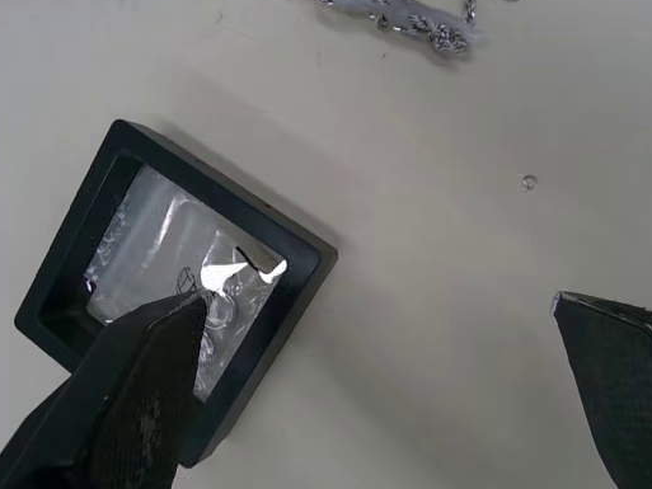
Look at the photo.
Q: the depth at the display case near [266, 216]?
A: 124 mm
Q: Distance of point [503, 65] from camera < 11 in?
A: yes
